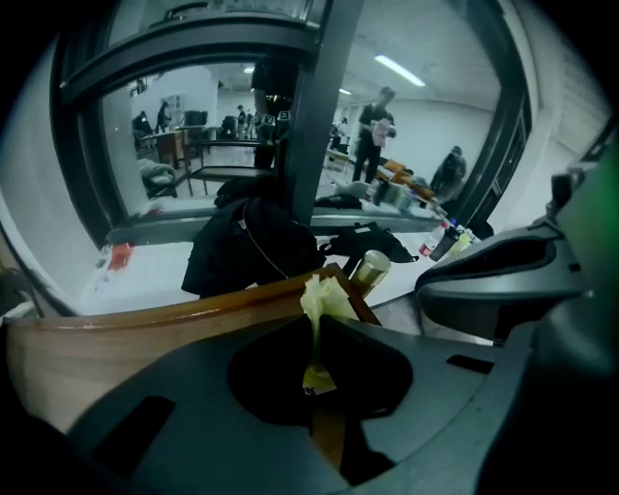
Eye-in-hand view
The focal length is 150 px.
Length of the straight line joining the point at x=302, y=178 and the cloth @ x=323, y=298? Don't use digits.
Thirty-nine centimetres
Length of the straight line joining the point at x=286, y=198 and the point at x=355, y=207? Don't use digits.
Fifty-three centimetres
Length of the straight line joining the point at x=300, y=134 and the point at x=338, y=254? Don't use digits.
Forty-three centimetres
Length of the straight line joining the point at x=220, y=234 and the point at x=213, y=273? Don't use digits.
Eleven centimetres
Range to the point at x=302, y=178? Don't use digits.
Forty-one centimetres
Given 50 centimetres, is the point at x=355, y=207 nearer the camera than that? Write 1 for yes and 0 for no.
0
